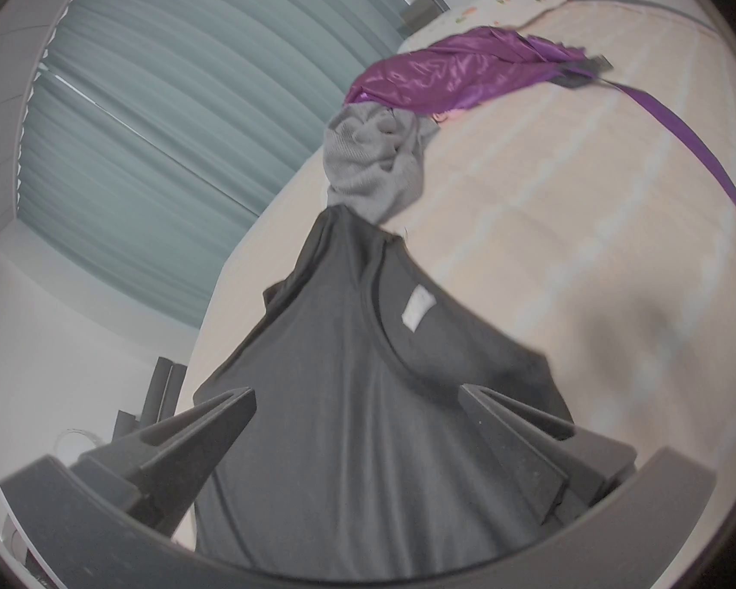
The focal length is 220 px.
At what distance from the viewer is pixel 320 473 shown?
0.162 metres

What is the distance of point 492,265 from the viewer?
0.156 meters

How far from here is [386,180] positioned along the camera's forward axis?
9.20 inches

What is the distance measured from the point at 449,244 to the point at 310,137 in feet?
4.656

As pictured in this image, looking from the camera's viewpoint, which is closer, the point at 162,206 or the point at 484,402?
the point at 484,402

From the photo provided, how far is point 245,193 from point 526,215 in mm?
1637

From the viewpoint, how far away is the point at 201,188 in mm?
1186

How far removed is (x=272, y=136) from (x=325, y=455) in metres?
1.552

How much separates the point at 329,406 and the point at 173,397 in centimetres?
229.7

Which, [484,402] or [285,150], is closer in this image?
[484,402]

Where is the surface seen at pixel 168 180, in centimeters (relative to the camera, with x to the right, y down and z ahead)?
(-135.9, -76.7, 106.1)

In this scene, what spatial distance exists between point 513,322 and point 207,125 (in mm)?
1687

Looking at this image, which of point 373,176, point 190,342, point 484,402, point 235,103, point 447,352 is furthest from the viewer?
point 190,342

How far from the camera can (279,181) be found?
1.319 meters

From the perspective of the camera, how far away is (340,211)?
0.943ft

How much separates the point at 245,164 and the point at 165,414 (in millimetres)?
2137

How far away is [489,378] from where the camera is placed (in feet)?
0.408

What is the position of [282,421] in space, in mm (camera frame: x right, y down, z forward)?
(-96, 147, 226)

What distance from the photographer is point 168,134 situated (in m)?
0.863

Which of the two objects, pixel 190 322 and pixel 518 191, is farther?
pixel 190 322

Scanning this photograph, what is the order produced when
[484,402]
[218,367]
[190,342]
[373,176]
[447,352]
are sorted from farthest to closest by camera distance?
[190,342] > [218,367] > [373,176] > [447,352] > [484,402]

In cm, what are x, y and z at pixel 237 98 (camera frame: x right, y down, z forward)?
(-74.9, -113.9, 88.3)

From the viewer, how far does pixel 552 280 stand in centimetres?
12.2
